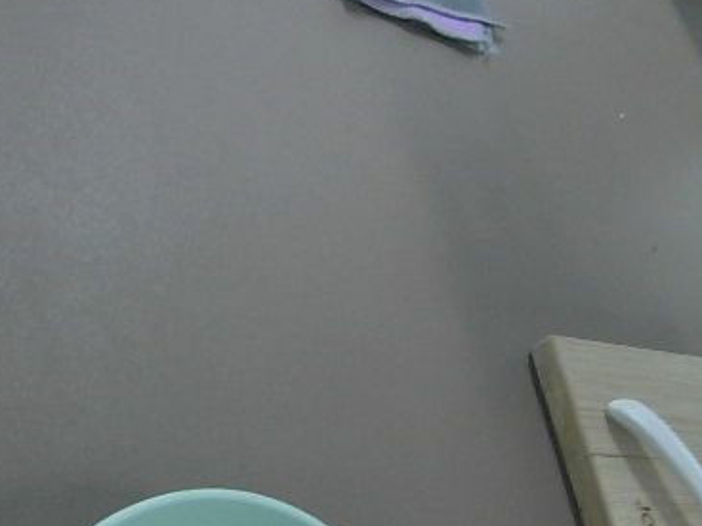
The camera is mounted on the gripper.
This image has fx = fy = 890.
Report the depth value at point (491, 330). 17.7 inches
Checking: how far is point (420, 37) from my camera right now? 22.2 inches
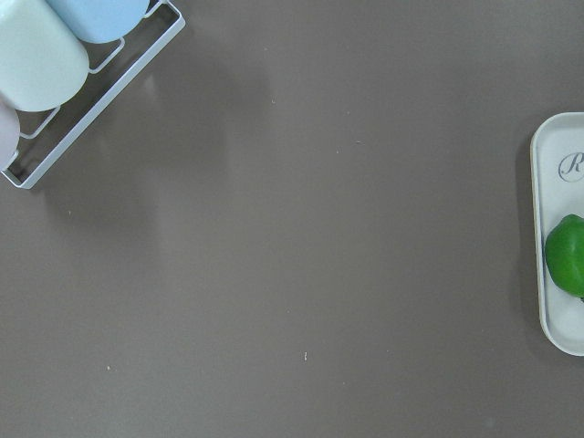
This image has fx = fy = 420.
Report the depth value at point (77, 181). 16.1 inches
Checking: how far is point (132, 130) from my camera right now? 16.1 inches
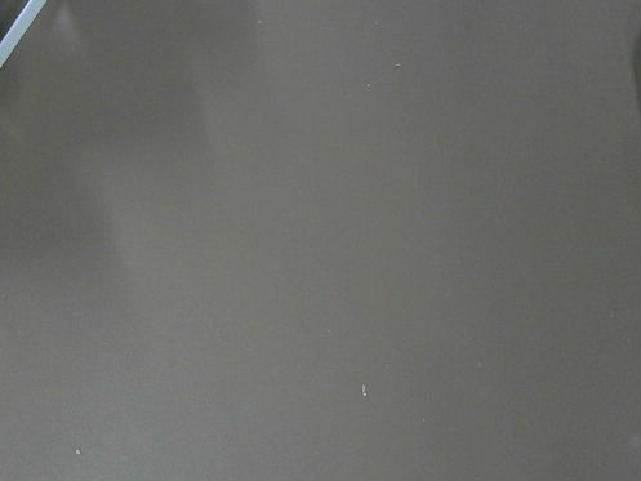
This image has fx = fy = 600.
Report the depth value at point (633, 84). 15.0 inches
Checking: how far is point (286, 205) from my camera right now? 14.8 inches
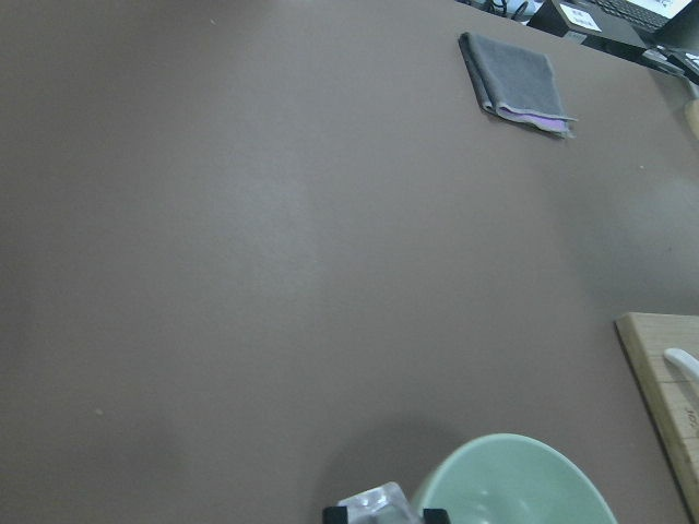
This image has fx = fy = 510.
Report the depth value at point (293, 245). 13.5 inches
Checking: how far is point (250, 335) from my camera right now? 11.7 inches
